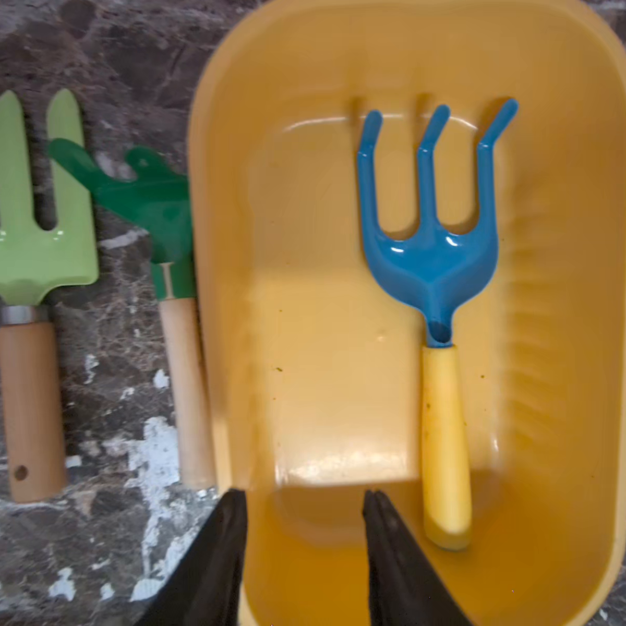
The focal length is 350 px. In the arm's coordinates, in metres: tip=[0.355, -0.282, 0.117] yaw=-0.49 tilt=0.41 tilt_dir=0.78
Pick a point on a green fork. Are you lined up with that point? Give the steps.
Green fork: at (13, 216)
Spot straight below the gripper: (285, 399)
Gap right in the picture: about -0.129 m
Gap up in the picture: about 0.089 m
Picture right, in the arm's axes = (cos(yaw), sin(yaw)) = (cos(-0.49), sin(-0.49)) = (0.882, -0.471)
Picture up, in the arm's axes = (-sin(yaw), cos(yaw)) = (0.471, 0.882)
Move = gap right * picture right + gap up * picture up = -0.129 * (0.882, -0.471) + 0.089 * (0.471, 0.882) = (-0.072, 0.139) m
New position = tip + move = (0.355, -0.282) + (-0.072, 0.139) = (0.283, -0.143) m
Length of the move = sqrt((-0.072)^2 + 0.139^2) = 0.157 m
Lined up (within 0.02 m)? 0.157 >= 0.02, so no
